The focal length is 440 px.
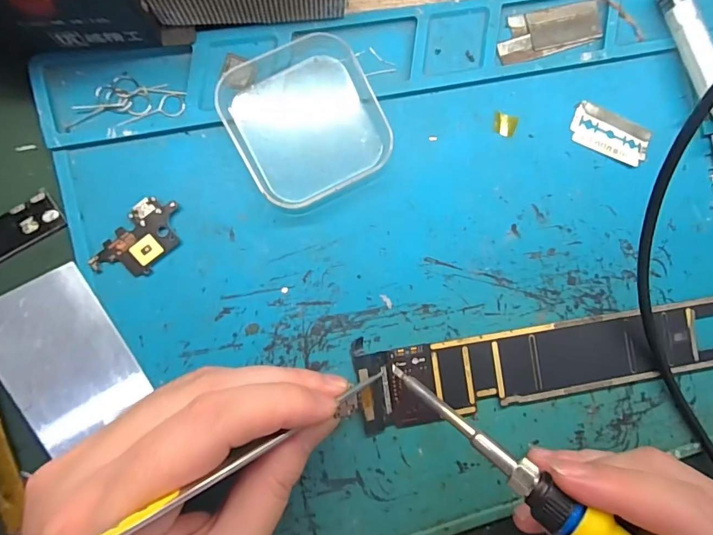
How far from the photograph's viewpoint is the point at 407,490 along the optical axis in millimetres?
203

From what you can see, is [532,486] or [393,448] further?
[393,448]

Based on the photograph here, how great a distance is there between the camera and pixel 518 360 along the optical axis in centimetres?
20.5

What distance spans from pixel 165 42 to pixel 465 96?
0.447ft

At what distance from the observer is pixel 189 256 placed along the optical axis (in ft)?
0.668

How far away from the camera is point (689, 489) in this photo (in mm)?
142

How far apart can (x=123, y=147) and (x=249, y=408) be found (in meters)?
0.130

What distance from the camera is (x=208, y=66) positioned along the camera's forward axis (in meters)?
0.202

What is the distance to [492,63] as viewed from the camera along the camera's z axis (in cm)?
20.9

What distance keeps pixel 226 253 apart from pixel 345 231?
0.178 ft

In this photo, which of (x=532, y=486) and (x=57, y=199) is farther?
(x=57, y=199)

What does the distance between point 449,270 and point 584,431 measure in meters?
0.106

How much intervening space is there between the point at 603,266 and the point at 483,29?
0.437ft

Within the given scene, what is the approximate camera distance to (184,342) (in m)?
0.202

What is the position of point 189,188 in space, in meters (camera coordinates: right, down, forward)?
(-0.073, -0.035, 0.203)

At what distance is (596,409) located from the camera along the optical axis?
0.208 meters

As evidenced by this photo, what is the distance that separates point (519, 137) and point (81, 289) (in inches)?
8.28

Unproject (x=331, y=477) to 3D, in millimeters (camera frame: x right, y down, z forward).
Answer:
(-10, 96, 202)

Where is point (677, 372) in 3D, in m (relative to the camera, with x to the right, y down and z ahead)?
(0.164, 0.054, 0.207)

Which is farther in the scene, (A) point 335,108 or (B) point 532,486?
(A) point 335,108

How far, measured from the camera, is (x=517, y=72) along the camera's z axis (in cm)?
20.9
